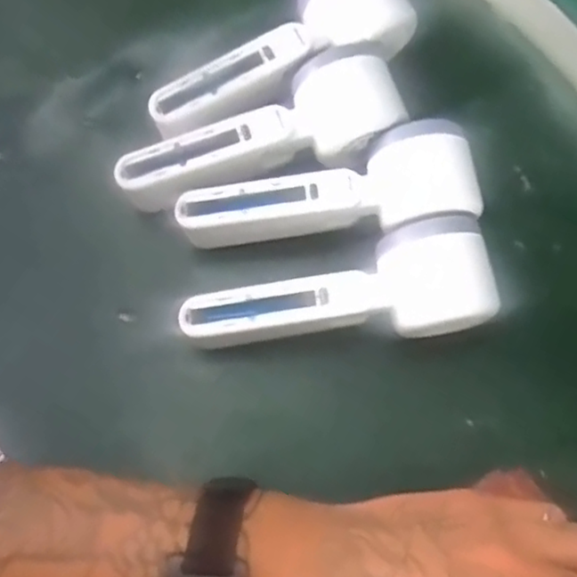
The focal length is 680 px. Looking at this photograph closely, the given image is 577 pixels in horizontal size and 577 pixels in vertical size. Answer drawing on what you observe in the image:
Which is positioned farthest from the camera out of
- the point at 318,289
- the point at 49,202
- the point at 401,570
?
the point at 49,202

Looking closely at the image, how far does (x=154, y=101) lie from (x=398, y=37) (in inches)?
5.93

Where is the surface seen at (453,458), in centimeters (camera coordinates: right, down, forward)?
(9.1, 9.3, 37.5)

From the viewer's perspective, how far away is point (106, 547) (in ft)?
0.955

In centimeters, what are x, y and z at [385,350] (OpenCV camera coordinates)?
(5.4, 3.4, 37.9)

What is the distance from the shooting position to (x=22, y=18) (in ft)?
2.035

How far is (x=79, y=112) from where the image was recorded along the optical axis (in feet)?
1.374

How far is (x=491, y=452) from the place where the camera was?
0.375m

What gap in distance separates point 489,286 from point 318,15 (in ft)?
0.604

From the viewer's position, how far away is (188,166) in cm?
37.6

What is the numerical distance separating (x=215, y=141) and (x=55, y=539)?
0.704 ft

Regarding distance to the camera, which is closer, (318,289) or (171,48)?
(318,289)

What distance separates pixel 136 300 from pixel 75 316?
35 mm

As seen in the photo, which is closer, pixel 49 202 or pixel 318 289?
pixel 318 289

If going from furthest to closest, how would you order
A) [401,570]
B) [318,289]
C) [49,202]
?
[49,202], [318,289], [401,570]

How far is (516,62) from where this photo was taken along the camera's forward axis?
0.418 m

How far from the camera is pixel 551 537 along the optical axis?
0.290 m

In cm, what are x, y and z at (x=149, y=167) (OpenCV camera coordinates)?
(-7.7, -6.7, 37.8)

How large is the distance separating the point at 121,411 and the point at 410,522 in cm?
16.7

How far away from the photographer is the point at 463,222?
36.4cm

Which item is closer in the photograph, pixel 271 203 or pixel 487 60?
pixel 271 203

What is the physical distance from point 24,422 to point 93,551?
0.103 meters

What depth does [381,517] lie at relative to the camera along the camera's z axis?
0.307 m
